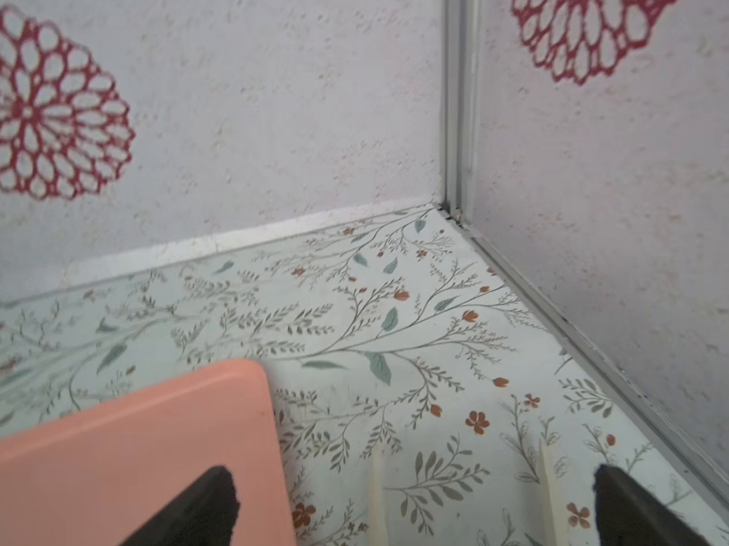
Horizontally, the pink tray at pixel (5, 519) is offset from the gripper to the left.
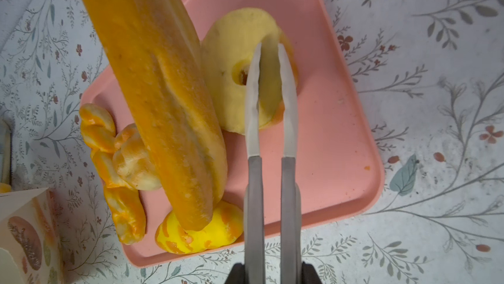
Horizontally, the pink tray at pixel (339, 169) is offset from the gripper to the right.
